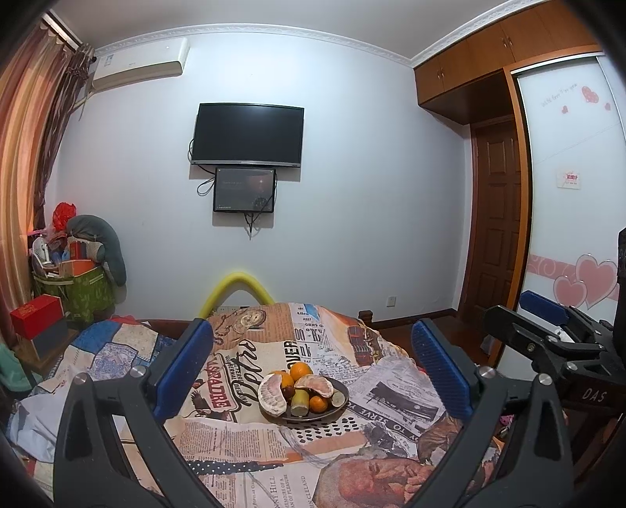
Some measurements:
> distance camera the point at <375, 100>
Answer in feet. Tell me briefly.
Roughly 5.4 feet from the viewpoint.
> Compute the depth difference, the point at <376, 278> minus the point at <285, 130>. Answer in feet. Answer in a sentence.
The gap is 1.5 feet.
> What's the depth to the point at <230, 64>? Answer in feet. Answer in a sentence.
Its depth is about 4.3 feet.
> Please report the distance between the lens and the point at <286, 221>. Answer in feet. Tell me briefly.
Roughly 5.4 feet from the viewpoint.
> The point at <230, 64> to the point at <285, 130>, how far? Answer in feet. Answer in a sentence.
That's roughly 2.4 feet.
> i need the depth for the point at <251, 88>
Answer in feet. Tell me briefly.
Somewhere near 4.6 feet.
